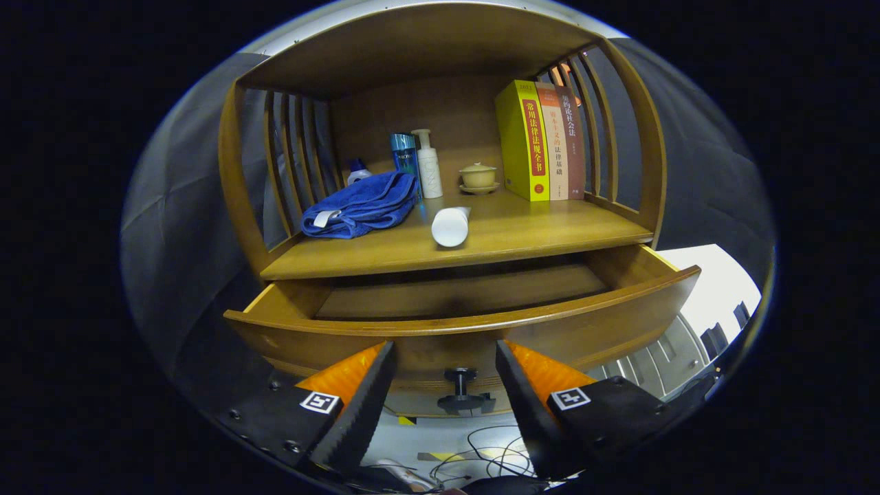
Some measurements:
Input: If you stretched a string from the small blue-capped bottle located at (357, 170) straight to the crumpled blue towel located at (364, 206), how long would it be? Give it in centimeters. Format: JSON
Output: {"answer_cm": 25.8}
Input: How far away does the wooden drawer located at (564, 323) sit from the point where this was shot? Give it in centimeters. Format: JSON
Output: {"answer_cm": 14.4}
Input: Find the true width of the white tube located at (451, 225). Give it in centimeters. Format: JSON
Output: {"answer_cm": 3.8}
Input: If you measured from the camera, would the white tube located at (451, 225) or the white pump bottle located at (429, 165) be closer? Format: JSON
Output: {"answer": "white tube"}
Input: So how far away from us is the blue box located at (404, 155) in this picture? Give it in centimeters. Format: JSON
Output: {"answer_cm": 46.3}
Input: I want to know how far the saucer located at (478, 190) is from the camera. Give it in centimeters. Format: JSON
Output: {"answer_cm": 48.2}
